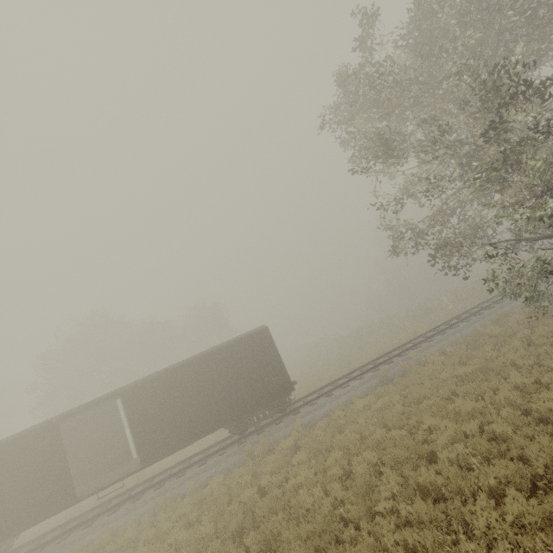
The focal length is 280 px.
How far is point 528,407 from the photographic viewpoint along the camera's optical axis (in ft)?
23.8

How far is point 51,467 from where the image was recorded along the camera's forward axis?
1223cm

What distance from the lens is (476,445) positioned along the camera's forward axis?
6922mm

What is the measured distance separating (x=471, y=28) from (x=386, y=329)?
27445 millimetres

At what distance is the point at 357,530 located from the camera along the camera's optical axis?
626 centimetres

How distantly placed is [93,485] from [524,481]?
1711cm

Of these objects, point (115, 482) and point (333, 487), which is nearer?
point (333, 487)

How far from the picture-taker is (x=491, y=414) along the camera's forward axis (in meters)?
7.87

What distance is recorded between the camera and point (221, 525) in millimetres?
7773

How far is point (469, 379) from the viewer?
10.3 m

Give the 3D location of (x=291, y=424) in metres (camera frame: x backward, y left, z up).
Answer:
(-13.83, -0.76, -7.41)

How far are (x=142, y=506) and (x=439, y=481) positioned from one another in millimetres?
12559

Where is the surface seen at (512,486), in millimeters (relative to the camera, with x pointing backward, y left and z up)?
(-5262, -4497, -3987)

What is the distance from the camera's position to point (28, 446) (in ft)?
40.4

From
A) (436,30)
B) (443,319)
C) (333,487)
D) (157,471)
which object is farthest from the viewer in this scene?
(443,319)

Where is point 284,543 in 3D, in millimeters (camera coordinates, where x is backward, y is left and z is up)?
(-5859, -174, -5667)

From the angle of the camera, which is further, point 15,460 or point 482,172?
point 15,460

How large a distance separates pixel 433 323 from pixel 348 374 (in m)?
11.5

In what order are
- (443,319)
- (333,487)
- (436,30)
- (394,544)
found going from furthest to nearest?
(443,319)
(436,30)
(333,487)
(394,544)

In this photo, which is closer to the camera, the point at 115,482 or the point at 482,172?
the point at 482,172

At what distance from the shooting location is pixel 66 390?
1208 inches
